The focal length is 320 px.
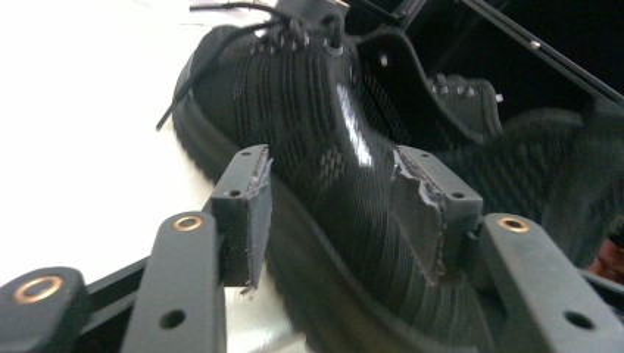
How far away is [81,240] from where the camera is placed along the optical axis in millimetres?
296

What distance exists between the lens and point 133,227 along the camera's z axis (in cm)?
33.1

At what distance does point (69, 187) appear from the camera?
32.2 cm

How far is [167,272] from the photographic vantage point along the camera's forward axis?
0.06 meters

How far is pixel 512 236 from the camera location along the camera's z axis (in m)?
0.07

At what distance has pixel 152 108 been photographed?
17.99 inches

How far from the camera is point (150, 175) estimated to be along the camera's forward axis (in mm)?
383

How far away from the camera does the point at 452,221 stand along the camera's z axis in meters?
0.08

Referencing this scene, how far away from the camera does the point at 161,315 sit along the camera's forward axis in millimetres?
51
